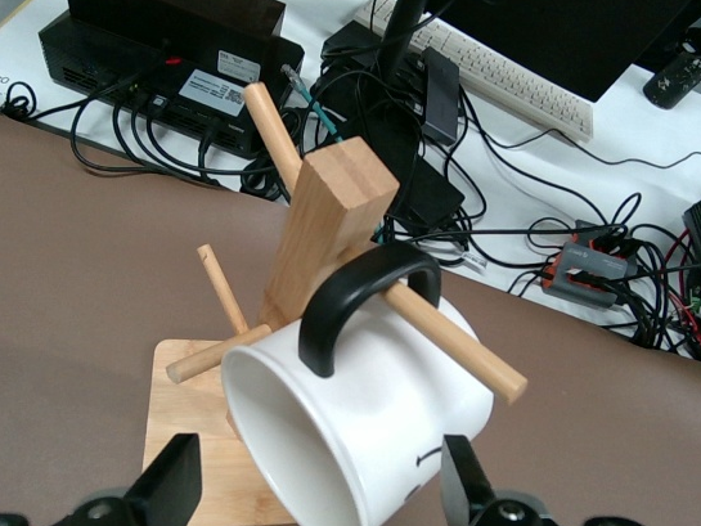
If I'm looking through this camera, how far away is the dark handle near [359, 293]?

16.6 centimeters

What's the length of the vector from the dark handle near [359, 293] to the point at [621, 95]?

102.4 centimeters

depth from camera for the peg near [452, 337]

16.2 centimeters

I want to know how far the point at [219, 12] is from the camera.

57.2 centimeters

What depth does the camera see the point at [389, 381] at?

18.3 centimeters

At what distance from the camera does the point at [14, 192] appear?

50.2 centimeters

